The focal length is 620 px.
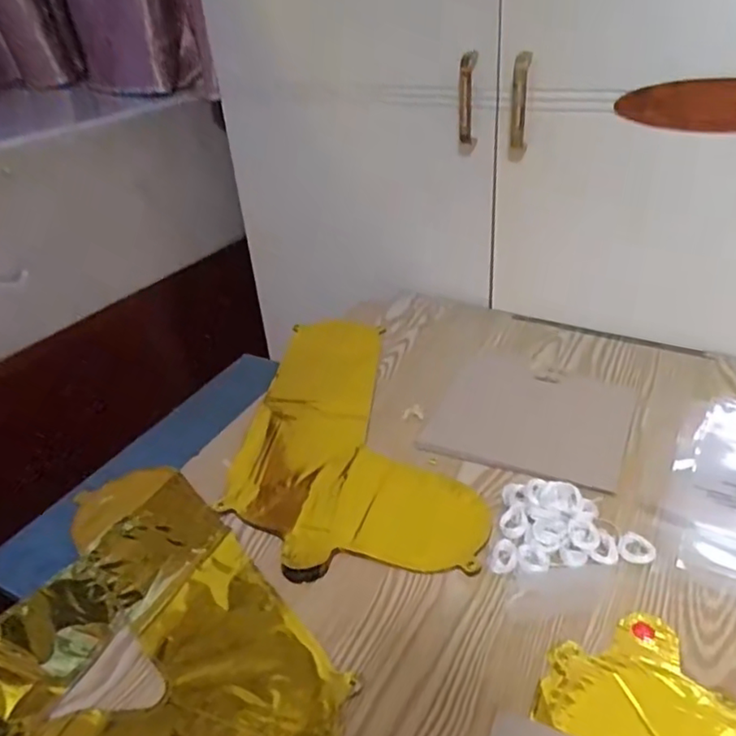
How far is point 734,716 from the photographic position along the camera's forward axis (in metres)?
0.383

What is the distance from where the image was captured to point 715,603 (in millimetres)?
455

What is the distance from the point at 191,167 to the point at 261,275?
0.257 m

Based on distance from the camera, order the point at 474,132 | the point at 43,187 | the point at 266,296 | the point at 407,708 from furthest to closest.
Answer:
the point at 266,296, the point at 43,187, the point at 474,132, the point at 407,708

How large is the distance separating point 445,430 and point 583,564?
199 mm

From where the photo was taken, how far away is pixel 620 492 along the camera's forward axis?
1.816 ft

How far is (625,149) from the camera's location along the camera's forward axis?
685mm

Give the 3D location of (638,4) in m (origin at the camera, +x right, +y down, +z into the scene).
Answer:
(0.285, -0.382, 0.647)

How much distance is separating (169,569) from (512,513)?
29.2 centimetres

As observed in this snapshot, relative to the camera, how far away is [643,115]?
65.9 cm

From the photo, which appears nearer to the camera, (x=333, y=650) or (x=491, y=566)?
(x=333, y=650)

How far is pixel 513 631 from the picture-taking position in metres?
0.446

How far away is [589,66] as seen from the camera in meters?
0.673

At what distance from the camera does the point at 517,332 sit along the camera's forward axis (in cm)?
79.4

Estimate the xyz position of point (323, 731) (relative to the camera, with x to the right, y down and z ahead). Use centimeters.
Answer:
(-2.8, 23.4, 39.6)

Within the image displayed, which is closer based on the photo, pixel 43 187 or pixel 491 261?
pixel 491 261

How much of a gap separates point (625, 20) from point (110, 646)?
76.4 cm

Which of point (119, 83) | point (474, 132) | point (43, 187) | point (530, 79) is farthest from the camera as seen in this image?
point (119, 83)

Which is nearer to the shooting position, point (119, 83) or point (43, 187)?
point (43, 187)

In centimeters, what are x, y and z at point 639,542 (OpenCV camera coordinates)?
(21.9, 14.0, 49.7)

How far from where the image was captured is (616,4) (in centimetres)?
64.7

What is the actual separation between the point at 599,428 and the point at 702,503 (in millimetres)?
124

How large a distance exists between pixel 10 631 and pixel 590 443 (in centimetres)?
53.4
